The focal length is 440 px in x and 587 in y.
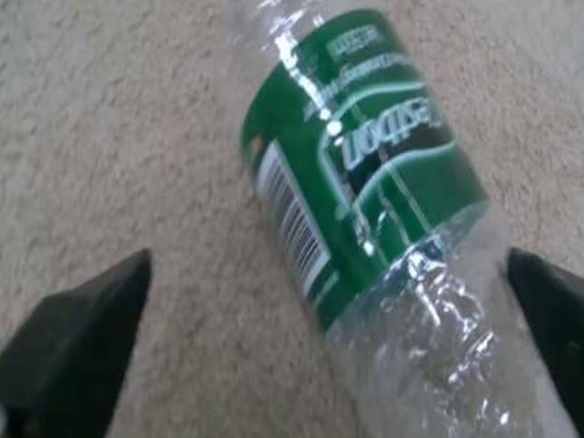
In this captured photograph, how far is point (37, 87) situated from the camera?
0.504 ft

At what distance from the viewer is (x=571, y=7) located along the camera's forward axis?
8.88 inches

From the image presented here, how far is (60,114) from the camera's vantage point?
0.152 m

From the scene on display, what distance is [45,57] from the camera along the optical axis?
0.518 feet

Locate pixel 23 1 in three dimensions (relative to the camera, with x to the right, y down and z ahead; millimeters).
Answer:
(-97, -59, 163)

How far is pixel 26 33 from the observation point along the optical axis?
159 millimetres

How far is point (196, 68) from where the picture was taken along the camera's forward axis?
17.1cm

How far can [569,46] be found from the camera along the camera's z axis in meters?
0.219

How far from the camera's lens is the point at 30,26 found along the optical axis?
16.1 centimetres

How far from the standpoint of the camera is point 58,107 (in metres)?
0.153
